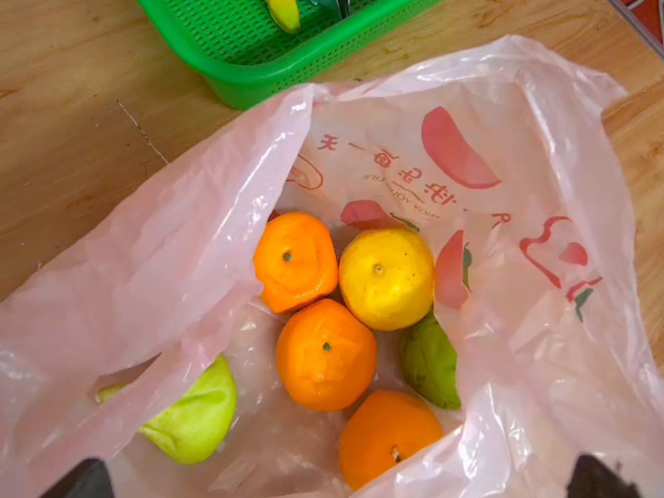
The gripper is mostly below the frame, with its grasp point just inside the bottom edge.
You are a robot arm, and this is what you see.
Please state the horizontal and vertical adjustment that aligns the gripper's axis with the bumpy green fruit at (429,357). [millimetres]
It's 71 mm right and 147 mm down in the gripper's frame.
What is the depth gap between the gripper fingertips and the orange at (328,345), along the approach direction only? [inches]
I'd say 7.7 in.
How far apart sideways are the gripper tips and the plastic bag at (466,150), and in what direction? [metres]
From here, 0.072 m right.
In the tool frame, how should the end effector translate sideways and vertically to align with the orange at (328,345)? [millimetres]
The alignment correction needed for the orange at (328,345) in the gripper frame is 2 mm left and 137 mm down.
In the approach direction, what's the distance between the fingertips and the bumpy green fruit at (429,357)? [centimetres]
The bumpy green fruit at (429,357): 19.5 cm.
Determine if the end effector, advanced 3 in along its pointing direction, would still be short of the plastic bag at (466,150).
yes
